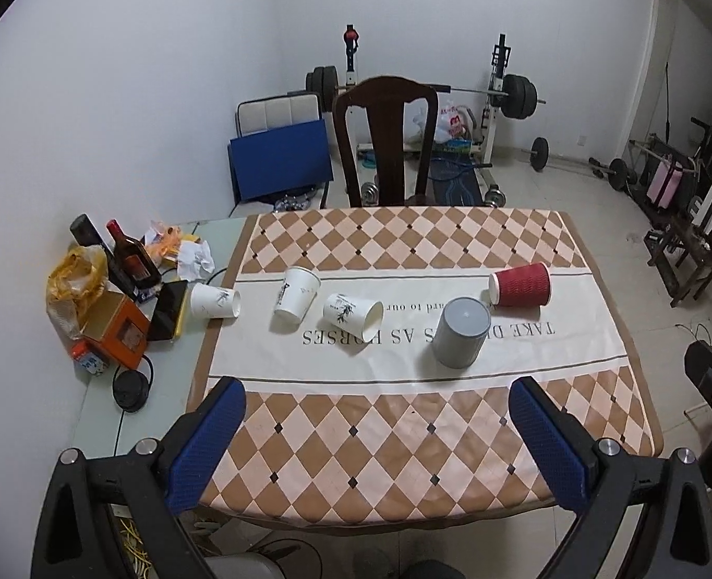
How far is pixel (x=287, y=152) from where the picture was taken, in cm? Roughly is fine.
approximately 124 cm

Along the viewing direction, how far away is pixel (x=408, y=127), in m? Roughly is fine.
approximately 1.97 m

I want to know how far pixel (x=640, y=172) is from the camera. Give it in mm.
approximately 2072 mm

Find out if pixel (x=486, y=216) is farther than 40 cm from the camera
yes

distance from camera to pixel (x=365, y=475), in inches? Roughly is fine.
approximately 16 in

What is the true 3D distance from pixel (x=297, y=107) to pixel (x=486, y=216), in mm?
approximately 969 mm

